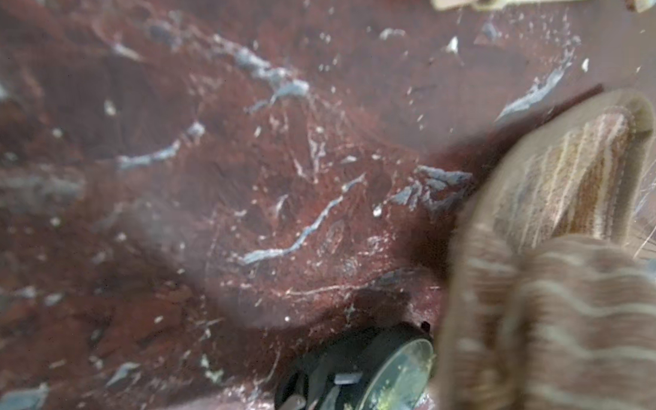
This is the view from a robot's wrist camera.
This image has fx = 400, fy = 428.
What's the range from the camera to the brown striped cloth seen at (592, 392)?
approx. 83 mm
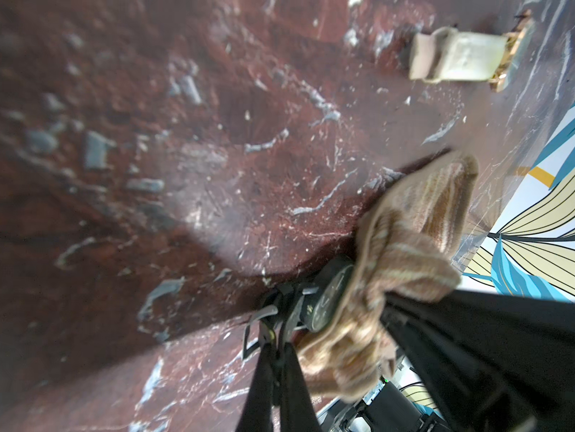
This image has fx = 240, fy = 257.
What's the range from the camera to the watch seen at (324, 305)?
approx. 119 mm
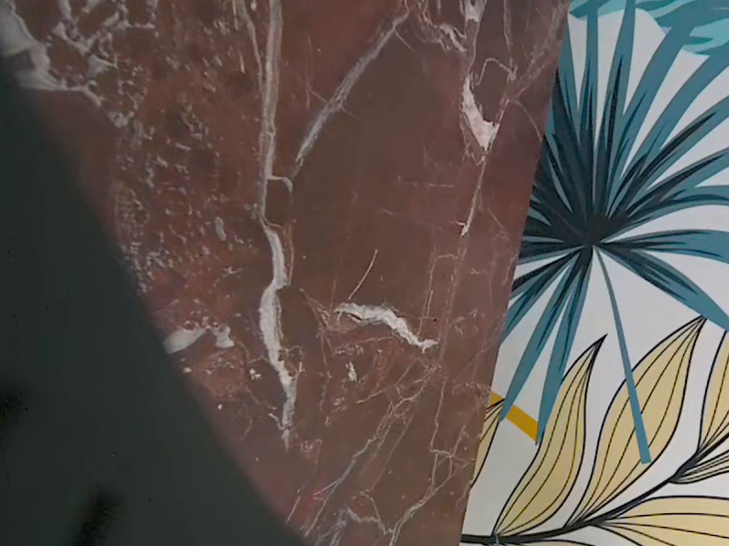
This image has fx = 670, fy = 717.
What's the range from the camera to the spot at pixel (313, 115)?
approx. 338 mm
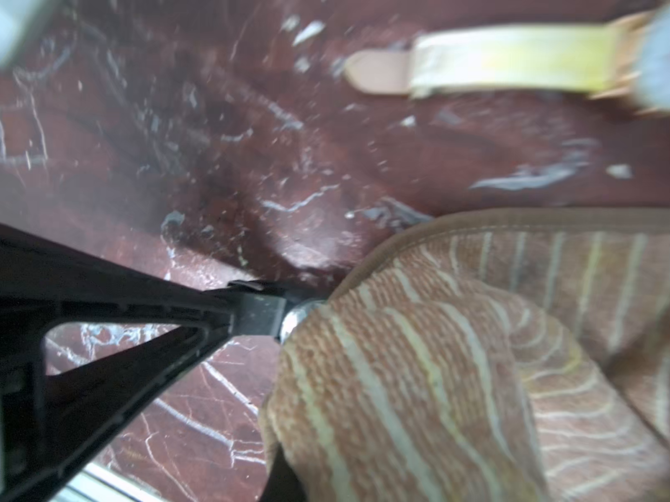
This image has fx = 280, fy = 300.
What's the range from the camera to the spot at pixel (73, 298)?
approx. 65 mm
